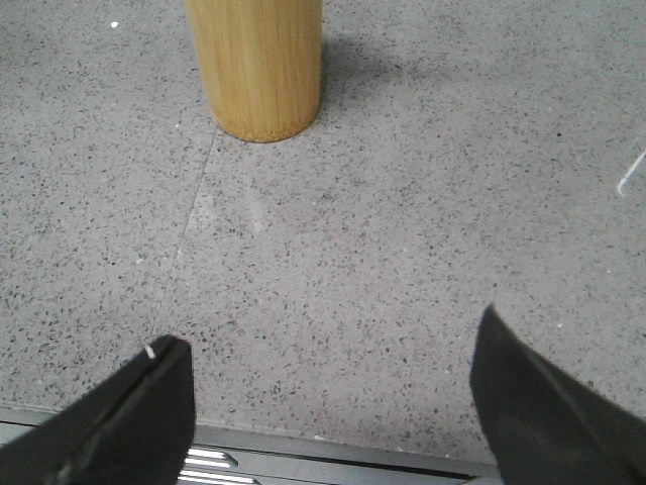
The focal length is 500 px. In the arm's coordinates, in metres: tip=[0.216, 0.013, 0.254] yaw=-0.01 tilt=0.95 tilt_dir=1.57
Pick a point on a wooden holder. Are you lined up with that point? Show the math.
Wooden holder: pixel (256, 45)
Spot straight below the gripper: (337, 469)
Error right in the image ~ -0.038 m
Error up in the image ~ 0.200 m
Image right, in the arm's axes = (cos(yaw), sin(yaw)) = (cos(-0.01), sin(-0.01)) = (1.000, -0.010)
Image up, in the arm's axes = (-sin(yaw), cos(yaw)) = (0.010, 1.000)
Move = error right * image right + error up * image up = -0.038 * (1.000, -0.010) + 0.200 * (0.010, 1.000) = (-0.036, 0.200) m
New position = tip + move = (0.216, 0.013) + (-0.036, 0.200) = (0.180, 0.213) m
Distance to move = sqrt((-0.036)**2 + 0.200**2) = 0.203 m
Lined up (within 0.02 m)? 0.203 >= 0.02, so no
